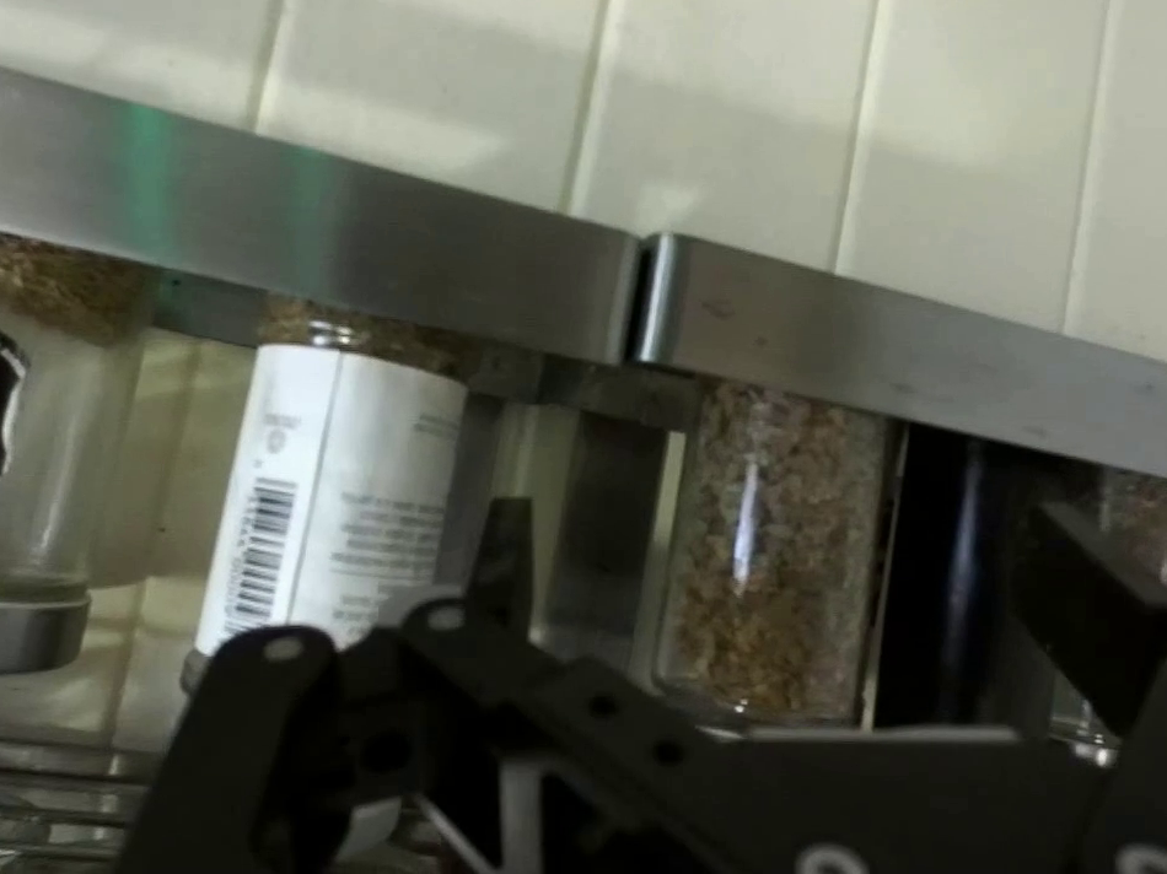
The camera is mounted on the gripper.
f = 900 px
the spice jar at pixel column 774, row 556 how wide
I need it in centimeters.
3.9 cm
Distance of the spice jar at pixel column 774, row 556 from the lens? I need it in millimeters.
172 mm
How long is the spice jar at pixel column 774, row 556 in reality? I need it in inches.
2.4 in
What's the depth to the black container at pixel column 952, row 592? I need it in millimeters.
212 mm
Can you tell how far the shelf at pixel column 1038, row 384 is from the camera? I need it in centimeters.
18.3 cm
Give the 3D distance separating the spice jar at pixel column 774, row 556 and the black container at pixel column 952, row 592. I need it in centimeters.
6.5 cm
